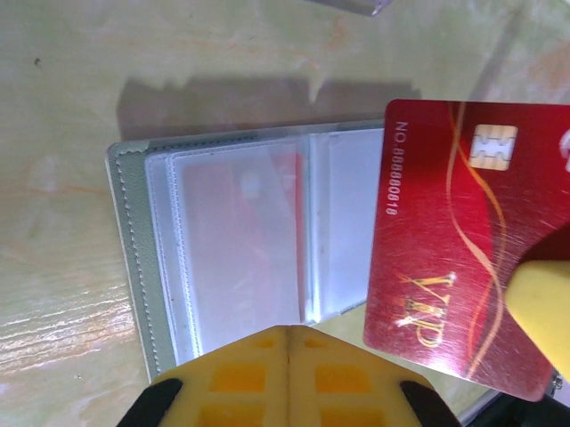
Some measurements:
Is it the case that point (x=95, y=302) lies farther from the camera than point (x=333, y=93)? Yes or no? no
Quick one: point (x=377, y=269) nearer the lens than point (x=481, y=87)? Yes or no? yes
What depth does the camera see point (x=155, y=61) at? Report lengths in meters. 0.120 meters
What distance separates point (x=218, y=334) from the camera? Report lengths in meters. 0.147 meters
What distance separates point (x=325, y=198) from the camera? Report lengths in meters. 0.165 meters
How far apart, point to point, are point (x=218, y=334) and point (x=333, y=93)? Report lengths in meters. 0.121 meters
